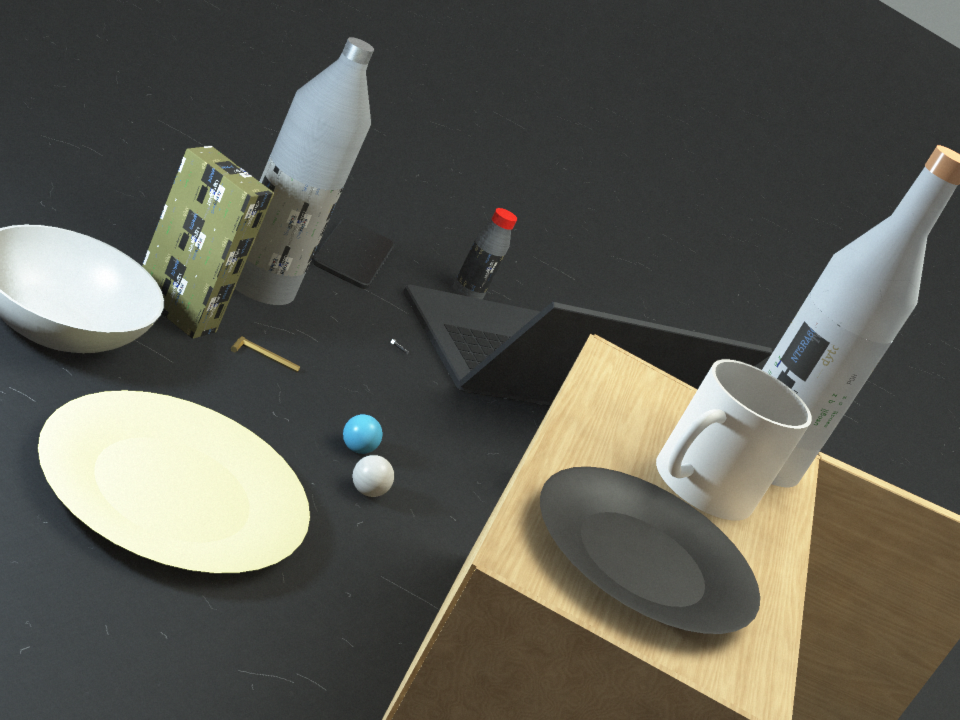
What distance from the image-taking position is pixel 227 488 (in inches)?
54.86

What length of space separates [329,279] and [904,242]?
33.11 inches

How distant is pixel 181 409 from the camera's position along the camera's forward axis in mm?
1447

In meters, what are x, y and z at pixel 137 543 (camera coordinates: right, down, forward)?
(-0.284, 0.152, 1.258)

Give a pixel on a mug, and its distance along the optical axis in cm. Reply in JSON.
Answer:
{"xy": [733, 440], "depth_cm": 114.3}

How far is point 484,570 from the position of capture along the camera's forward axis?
3.202 feet

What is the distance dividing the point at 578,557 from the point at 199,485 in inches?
19.16

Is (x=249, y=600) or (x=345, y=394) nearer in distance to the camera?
(x=249, y=600)

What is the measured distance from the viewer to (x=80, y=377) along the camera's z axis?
1.447m

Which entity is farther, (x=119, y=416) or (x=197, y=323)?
(x=197, y=323)

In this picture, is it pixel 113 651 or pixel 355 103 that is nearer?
pixel 113 651

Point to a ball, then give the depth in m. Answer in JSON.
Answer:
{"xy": [373, 476], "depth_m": 1.464}

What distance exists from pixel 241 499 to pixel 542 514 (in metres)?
0.441

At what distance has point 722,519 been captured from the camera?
1.173 metres

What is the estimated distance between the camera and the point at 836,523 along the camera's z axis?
1.375m

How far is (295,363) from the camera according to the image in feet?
5.387

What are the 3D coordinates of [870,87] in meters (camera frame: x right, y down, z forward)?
(1.104, -0.771, 4.289)

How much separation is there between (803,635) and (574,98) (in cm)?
169.1

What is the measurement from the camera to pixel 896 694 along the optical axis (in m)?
1.453
